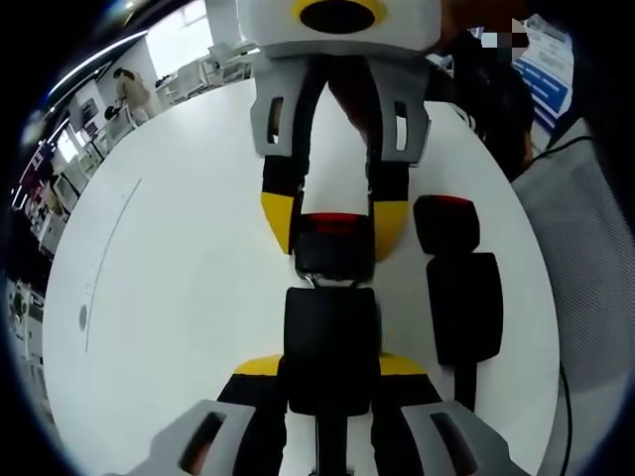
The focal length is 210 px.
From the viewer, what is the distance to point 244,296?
14.7 cm

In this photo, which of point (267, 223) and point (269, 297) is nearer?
point (269, 297)

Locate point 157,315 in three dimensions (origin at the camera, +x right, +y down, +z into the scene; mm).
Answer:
(-153, 55, 139)

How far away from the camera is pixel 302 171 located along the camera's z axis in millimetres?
122

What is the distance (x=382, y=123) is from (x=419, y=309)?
0.406ft

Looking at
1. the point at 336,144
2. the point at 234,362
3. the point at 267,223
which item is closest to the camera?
the point at 234,362

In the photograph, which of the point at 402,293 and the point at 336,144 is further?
the point at 336,144

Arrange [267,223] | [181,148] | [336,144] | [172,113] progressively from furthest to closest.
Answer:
[172,113], [181,148], [336,144], [267,223]

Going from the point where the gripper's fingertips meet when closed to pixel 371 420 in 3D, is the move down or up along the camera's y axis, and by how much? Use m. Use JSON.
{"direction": "down", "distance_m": 0.052}

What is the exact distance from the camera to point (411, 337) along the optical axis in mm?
130

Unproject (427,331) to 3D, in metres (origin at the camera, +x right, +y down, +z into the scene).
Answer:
(0.071, 0.055, 0.131)

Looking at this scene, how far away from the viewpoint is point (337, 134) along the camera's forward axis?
233mm

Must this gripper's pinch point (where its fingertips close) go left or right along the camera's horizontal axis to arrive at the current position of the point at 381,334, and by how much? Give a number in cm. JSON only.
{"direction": "right", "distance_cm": 3.3}

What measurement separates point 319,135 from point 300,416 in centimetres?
28.4

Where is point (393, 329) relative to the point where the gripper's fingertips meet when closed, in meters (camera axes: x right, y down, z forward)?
(0.042, -0.007, 0.018)

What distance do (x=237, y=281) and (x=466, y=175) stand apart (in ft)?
0.880

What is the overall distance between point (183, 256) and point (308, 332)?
0.469ft

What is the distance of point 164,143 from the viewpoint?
10.92 inches

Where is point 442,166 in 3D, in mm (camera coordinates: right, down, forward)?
(134, -104, 206)

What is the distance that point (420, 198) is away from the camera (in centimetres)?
15.7

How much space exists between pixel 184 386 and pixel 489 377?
0.242m

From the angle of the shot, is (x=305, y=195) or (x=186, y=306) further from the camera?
(x=305, y=195)

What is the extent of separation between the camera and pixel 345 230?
5.45 inches

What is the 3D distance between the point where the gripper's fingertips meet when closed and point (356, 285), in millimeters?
51

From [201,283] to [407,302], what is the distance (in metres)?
0.162

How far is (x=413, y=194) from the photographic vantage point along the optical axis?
0.185 m

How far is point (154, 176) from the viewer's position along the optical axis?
0.750ft
